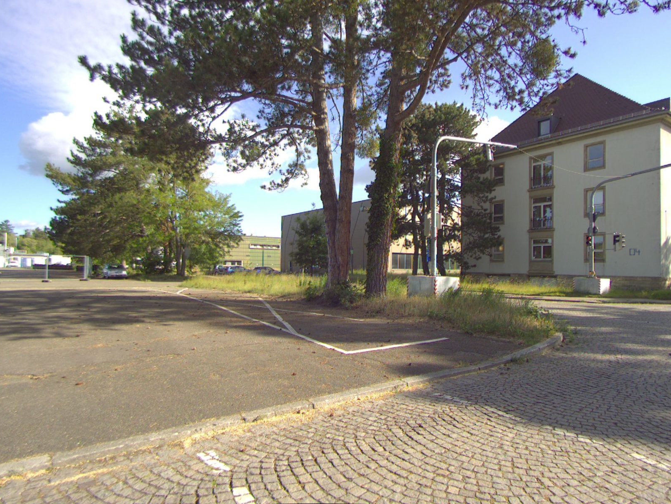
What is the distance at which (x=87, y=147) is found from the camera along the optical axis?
4368 cm

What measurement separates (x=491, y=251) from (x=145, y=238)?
33.0 metres

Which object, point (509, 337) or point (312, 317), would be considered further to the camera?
point (312, 317)

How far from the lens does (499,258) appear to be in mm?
39719

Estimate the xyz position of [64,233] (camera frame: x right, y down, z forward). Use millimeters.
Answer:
(-25482, -1629, 37909)

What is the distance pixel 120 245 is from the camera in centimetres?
5026

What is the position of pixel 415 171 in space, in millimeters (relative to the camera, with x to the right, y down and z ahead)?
(7073, -6864, 36878)

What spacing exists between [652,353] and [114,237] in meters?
47.0

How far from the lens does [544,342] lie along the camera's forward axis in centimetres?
799

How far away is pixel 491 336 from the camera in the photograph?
8.19 meters

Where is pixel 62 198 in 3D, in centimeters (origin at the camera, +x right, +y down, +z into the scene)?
(-2807, -530, 4142)

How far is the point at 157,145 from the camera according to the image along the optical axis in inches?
363

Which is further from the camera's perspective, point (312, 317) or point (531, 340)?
point (312, 317)

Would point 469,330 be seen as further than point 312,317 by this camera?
No

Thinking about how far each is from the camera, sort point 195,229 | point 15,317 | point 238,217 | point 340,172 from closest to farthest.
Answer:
1. point 15,317
2. point 340,172
3. point 195,229
4. point 238,217

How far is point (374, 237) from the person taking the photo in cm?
1382

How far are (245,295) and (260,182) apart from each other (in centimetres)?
642

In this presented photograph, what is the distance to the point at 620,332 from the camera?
32.6 feet

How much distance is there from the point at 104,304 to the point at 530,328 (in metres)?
10.4

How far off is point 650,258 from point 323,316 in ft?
99.4

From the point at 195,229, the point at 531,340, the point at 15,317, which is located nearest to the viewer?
the point at 531,340

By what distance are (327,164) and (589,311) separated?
32.5 feet

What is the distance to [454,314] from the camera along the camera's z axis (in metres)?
10.1
